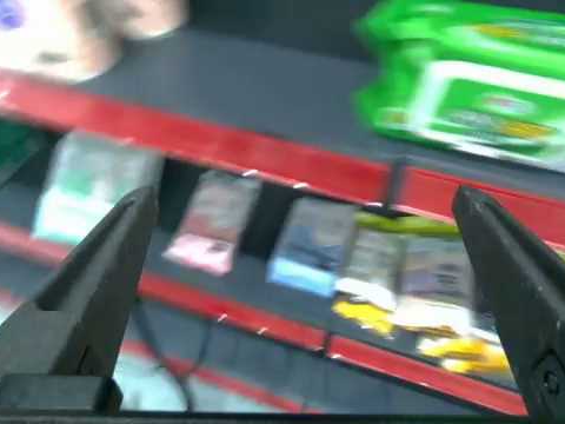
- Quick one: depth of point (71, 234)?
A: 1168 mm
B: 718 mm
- B
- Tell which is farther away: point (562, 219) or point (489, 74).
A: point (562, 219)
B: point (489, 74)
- A
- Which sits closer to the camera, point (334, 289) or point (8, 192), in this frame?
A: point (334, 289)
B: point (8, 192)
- A
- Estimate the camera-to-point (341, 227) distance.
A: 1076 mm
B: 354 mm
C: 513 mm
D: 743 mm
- D
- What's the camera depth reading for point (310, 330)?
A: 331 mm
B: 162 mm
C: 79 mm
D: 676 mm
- D
